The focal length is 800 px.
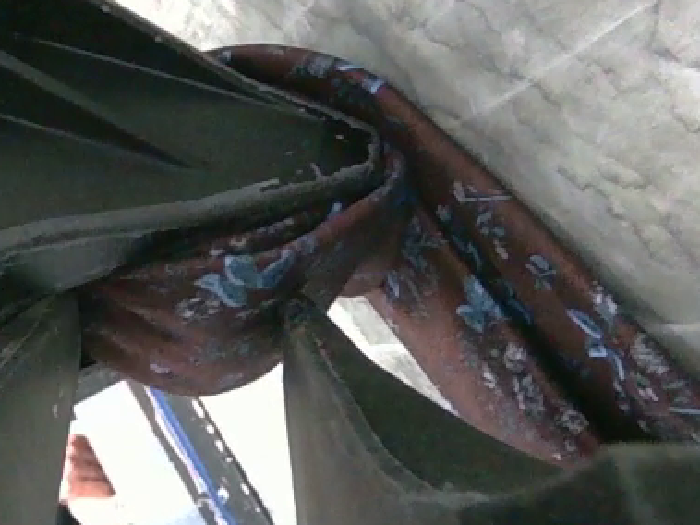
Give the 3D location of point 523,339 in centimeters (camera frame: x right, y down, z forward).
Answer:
(2.7, 1.2, 14.0)

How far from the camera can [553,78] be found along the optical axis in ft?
0.394

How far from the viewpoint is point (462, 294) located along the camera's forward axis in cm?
14.6

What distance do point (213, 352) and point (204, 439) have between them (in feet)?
0.888

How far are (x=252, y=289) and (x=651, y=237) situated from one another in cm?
5.9

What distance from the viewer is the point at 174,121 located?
0.143m

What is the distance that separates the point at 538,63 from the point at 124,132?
6.7 centimetres

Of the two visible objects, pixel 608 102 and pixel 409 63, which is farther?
pixel 409 63

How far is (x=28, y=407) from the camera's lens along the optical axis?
0.108 metres

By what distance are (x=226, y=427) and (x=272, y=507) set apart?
1.52 inches

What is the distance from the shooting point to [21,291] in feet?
0.385

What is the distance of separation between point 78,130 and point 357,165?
0.050 meters

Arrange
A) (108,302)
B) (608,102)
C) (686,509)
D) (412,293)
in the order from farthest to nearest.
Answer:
(412,293) > (108,302) > (608,102) > (686,509)

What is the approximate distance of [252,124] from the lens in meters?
0.147

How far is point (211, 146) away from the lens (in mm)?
141

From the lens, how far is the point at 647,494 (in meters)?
0.037

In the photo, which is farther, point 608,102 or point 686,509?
point 608,102

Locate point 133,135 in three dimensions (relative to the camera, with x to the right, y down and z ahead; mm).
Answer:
(-38, -22, 134)

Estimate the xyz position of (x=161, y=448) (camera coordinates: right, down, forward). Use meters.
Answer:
(-0.118, 0.115, 0.494)

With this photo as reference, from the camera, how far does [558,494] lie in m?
0.044

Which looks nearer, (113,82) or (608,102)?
(608,102)

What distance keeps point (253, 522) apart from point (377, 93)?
28.8 cm

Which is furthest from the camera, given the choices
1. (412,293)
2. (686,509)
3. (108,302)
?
(412,293)
